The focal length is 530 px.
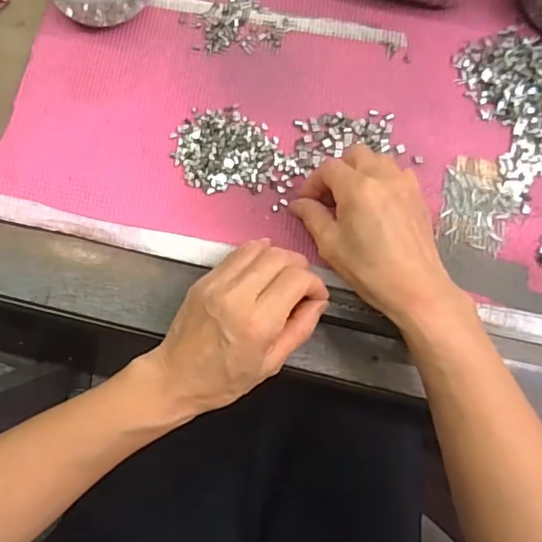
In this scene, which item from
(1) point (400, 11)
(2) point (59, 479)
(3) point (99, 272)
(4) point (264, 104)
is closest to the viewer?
(2) point (59, 479)

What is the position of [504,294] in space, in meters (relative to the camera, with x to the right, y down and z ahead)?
(0.169, 0.016, 0.446)

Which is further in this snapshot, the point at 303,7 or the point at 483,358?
the point at 303,7

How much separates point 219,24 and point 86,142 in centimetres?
15.8

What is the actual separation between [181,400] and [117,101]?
9.78 inches

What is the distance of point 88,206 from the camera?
0.393m

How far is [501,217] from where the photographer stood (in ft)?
1.497

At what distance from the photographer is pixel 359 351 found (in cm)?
42.8

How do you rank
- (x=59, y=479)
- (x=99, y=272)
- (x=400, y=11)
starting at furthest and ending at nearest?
1. (x=400, y=11)
2. (x=99, y=272)
3. (x=59, y=479)

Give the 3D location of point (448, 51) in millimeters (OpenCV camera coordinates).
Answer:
(147, -191, 486)

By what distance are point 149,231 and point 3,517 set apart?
216 mm

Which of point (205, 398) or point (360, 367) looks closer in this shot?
point (205, 398)

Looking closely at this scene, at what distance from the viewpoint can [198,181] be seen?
1.358ft

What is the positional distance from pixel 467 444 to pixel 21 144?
1.234ft

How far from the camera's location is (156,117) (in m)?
0.420

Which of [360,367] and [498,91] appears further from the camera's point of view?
[498,91]

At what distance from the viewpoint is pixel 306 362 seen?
0.415 m

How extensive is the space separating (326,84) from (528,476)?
311 mm

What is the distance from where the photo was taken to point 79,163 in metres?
0.400

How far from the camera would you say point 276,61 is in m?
0.453

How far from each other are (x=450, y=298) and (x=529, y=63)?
0.815 feet

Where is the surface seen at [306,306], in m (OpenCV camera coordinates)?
(0.021, 0.023, 0.376)

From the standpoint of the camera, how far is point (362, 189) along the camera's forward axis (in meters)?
0.356
